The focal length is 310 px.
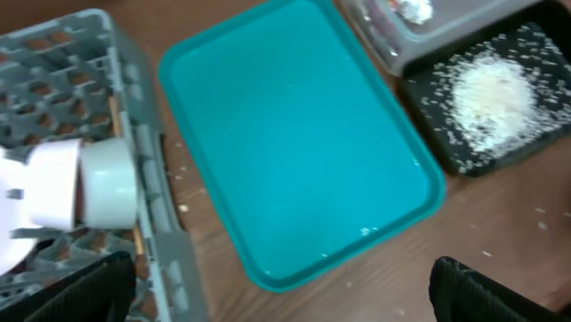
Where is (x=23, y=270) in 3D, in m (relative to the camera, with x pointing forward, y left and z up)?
(0.430, 0.369, -0.154)

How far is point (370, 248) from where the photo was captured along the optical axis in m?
0.430

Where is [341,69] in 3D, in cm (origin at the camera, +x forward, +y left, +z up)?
(49.0, -8.8, 14.6)

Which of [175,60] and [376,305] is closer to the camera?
[376,305]

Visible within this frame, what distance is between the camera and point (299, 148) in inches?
18.32

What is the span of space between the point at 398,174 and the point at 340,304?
19.8 centimetres

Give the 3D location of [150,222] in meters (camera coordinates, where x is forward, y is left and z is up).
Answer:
(0.362, 0.158, -0.072)

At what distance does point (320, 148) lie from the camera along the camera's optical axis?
0.464m

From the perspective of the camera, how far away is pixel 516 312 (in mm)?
63

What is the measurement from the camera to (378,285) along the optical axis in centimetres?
42.0

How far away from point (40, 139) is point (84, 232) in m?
0.171

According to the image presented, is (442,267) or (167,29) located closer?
(442,267)

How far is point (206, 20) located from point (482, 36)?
44.4cm

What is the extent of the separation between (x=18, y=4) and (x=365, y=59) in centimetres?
54.4

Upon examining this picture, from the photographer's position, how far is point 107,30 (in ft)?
1.356

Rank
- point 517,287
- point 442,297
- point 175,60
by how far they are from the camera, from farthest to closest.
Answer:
point 175,60
point 517,287
point 442,297

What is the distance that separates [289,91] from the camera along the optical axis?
0.485 metres

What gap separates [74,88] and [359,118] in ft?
1.463

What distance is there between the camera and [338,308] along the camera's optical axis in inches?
16.38

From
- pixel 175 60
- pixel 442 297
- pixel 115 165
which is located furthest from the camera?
pixel 175 60

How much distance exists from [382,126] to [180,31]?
14.50 inches

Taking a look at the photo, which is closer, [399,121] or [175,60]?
[399,121]

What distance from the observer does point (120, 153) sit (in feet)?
1.178
